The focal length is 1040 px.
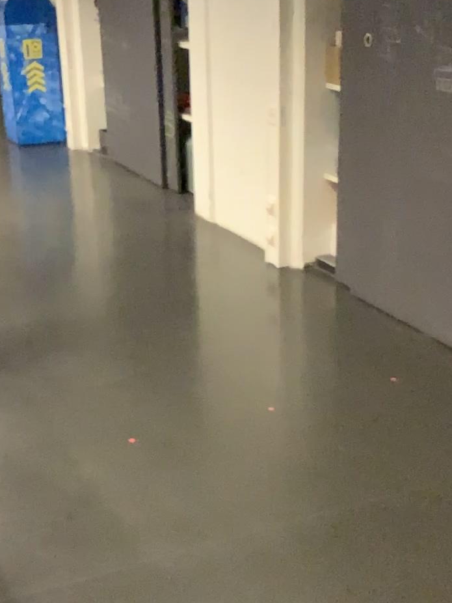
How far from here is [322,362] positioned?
382 cm

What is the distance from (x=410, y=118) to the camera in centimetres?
393

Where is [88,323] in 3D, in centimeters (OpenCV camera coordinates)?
(-56, 9, 426)

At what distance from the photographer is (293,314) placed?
4323 mm

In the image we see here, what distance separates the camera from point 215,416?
11.2 ft

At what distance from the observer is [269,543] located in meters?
2.68

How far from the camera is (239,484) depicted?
298cm

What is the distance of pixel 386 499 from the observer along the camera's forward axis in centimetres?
287

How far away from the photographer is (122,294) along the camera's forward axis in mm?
4587

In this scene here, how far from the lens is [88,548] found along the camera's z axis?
8.75 feet

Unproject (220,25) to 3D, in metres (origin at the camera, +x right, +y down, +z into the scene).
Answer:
(-0.03, -1.30, 5.06)
